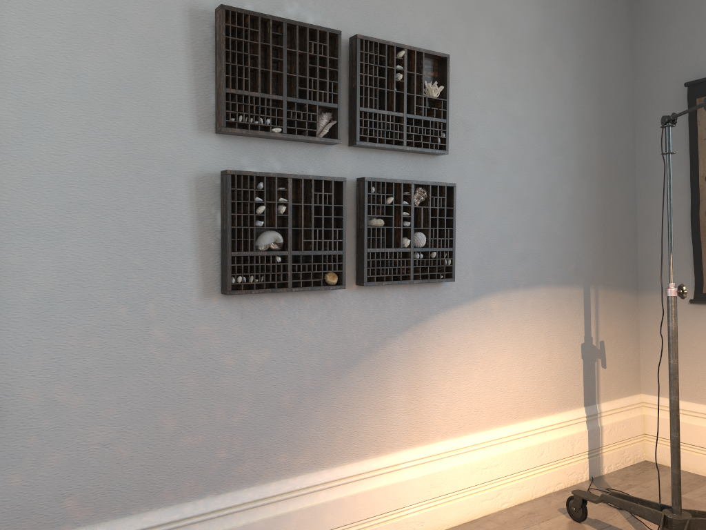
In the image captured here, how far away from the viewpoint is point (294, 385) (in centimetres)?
222

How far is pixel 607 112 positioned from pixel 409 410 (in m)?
1.96

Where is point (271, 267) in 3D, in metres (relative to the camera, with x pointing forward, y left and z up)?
(2.11, 0.28, -0.02)

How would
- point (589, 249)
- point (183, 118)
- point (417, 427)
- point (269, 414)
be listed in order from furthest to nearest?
point (589, 249) > point (417, 427) > point (269, 414) > point (183, 118)

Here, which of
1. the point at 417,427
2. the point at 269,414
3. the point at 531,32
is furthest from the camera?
the point at 531,32

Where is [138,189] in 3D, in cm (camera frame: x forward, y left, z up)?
(193, 68, 23)

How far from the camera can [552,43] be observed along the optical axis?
304 centimetres

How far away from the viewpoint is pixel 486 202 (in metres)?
2.77

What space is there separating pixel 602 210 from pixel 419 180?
1.25 m

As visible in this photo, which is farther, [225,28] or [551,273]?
[551,273]

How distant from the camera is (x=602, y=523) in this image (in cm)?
258

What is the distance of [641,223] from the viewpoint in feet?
11.2

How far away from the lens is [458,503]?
260cm

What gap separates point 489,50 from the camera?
2797 mm

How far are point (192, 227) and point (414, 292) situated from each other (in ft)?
3.19

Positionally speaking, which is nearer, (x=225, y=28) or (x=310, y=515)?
(x=225, y=28)

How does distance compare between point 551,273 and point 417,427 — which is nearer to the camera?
point 417,427

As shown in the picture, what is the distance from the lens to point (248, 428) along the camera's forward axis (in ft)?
6.96

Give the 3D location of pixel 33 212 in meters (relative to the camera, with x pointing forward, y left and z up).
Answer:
(1.76, 0.92, 0.14)

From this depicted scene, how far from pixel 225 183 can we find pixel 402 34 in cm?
105

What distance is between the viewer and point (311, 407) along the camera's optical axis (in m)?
2.26

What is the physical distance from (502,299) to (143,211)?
1656 mm

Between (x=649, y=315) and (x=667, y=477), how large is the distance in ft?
2.78
